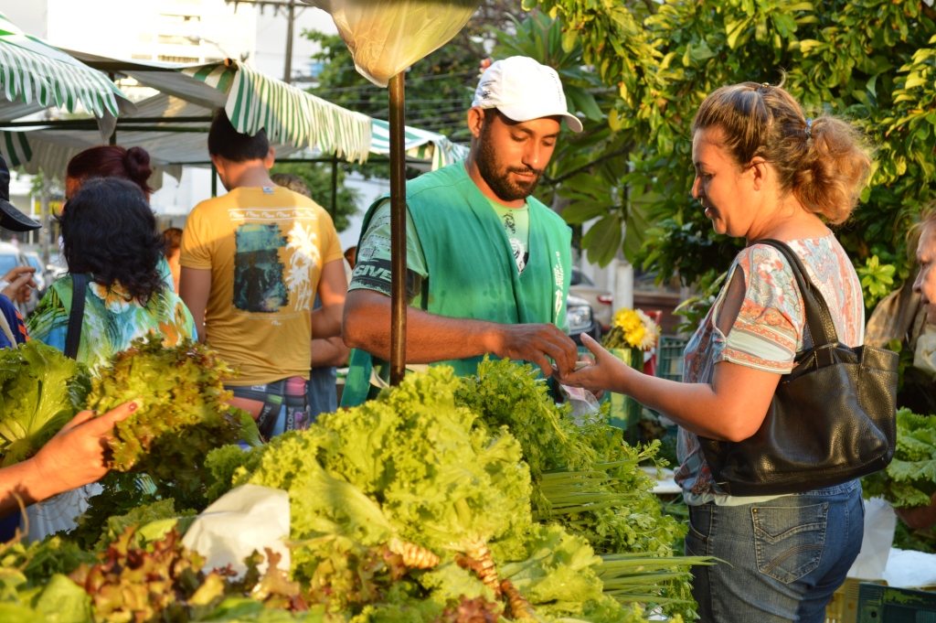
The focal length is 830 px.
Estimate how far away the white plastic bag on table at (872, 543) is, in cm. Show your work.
Endpoints: (883, 499), (865, 578)
Actual size ≈ 35.8 cm
Apparent size = √((883 - 865)² + (578 - 499)²) = 81 px
Depth = focal length × actual size / apparent size = 830 × 35.8 / 81 = 366.8 cm
